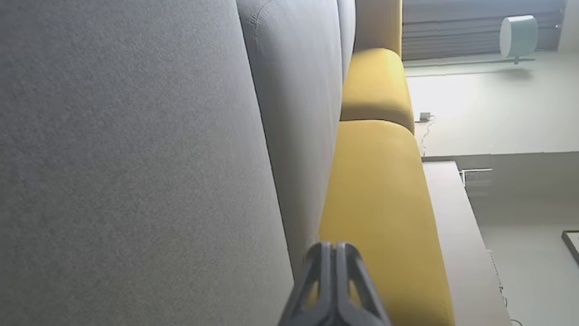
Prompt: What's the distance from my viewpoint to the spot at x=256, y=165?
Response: Approx. 16.4 in.

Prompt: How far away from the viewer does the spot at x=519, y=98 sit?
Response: Approx. 104.1 in.

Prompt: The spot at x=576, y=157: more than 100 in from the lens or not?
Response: No.

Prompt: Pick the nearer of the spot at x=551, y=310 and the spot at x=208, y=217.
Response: The spot at x=208, y=217.

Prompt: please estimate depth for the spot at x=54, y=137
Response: Approx. 6.8 in.

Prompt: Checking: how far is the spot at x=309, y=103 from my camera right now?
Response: Approx. 32.9 in.

